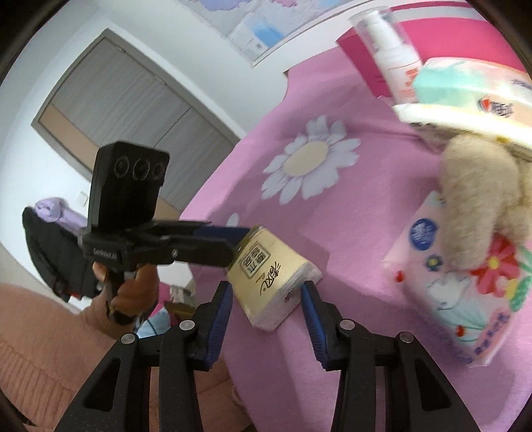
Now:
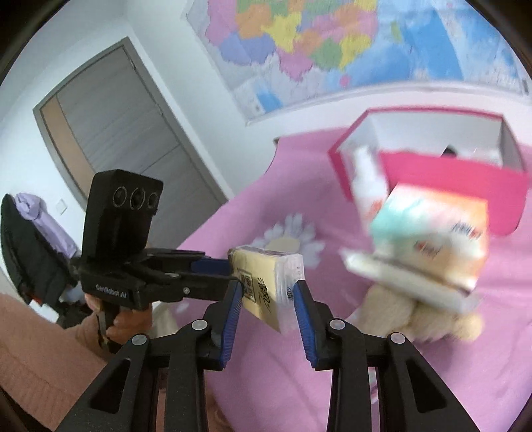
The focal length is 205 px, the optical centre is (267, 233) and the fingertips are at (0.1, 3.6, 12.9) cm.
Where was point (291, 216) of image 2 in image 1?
[313, 121]
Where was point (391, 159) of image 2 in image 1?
[416, 30]
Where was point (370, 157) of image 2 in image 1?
[387, 21]
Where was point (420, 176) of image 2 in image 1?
[453, 46]
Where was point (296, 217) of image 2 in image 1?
[319, 119]
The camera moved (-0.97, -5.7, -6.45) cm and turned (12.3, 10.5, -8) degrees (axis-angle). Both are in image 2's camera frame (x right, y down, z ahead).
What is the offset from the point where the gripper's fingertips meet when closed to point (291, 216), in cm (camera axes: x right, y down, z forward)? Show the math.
Same point in image 1: (313, 121)
Lens distortion: too large to triangulate
Depth ≈ 32.9 cm
Right of the camera = (x − centre x) × depth ÷ focal length = (291 − 267) × 32.9 ÷ 205 = 3.9 cm
Down from the camera = (y − centre y) × depth ÷ focal length = (216 − 233) × 32.9 ÷ 205 = -2.7 cm
Offset = (right, down, depth) − fingertips = (3.9, -2.7, 32.9) − (0.1, 3.6, 12.9) = (3.8, -6.3, 20.0) cm
Between the fingers? no
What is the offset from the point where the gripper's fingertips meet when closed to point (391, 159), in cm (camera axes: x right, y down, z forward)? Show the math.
Same point in image 1: (416, 30)
Lens distortion: too large to triangulate
Depth ≈ 19.1 cm
Right of the camera ≈ 14.1 cm
Down from the camera ≈ -8.4 cm
Offset = (right, down, depth) − fingertips = (14.1, -8.4, 19.1) − (0.1, 3.6, 12.9) = (14.0, -12.0, 6.2) cm
Between the fingers? no
